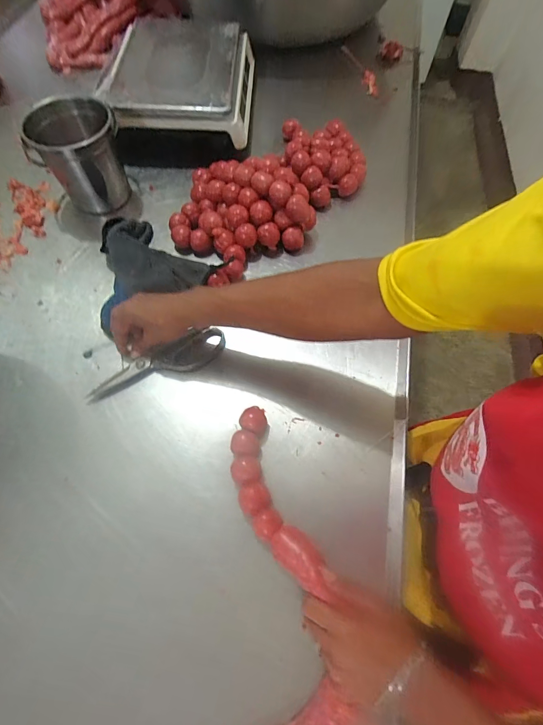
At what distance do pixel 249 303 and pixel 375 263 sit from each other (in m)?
0.143

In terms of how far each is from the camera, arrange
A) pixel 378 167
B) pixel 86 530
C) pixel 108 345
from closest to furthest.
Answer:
pixel 86 530 → pixel 108 345 → pixel 378 167

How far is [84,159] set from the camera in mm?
564

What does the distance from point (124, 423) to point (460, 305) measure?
1.399 ft

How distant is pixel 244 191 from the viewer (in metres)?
0.577

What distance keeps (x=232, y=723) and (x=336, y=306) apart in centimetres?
42.4

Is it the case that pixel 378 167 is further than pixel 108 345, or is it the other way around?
pixel 378 167

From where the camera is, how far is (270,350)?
53.1 cm

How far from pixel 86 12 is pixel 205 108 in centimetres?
56.0

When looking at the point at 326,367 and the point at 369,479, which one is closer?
the point at 369,479

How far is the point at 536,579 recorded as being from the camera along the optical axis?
0.720ft

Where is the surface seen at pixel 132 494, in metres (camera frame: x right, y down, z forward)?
(-0.178, 0.168, 0.447)

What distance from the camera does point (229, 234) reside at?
1.866ft

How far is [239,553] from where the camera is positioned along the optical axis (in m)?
0.420

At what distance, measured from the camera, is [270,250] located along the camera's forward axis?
1.967 ft

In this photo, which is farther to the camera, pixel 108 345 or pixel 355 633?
pixel 108 345

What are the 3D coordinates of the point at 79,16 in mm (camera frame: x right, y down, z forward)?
(-460, -829, 841)

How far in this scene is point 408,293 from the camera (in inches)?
11.82

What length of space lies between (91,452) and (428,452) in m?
0.448

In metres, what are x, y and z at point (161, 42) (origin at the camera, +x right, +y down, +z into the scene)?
(-0.229, -0.664, 0.726)

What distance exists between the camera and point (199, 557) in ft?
1.368

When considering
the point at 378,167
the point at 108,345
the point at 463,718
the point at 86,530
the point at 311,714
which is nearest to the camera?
the point at 463,718

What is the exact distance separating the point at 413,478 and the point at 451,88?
8.200ft
